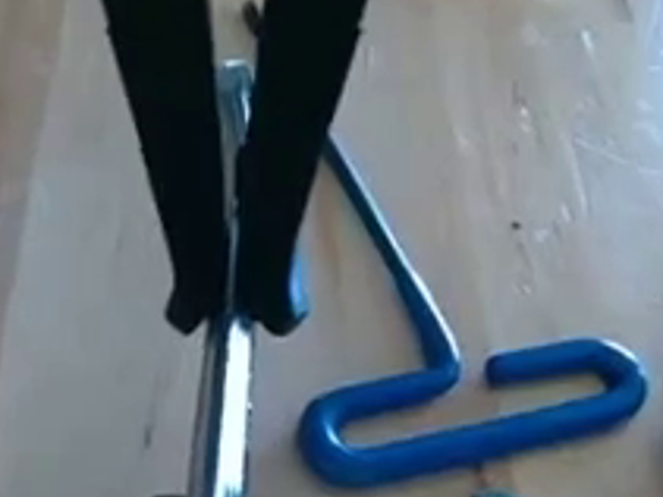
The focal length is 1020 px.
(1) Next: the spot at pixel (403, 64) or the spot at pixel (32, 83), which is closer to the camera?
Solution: The spot at pixel (32, 83).
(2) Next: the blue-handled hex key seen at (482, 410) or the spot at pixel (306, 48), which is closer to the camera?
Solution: The spot at pixel (306, 48).
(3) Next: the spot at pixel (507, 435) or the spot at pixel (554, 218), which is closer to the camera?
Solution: The spot at pixel (507, 435).
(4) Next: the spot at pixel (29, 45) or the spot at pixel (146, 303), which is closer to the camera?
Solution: The spot at pixel (146, 303).
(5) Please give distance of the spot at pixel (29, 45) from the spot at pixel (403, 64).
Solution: 5.0 inches.
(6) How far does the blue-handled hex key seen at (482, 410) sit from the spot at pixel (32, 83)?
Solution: 6.4 inches.
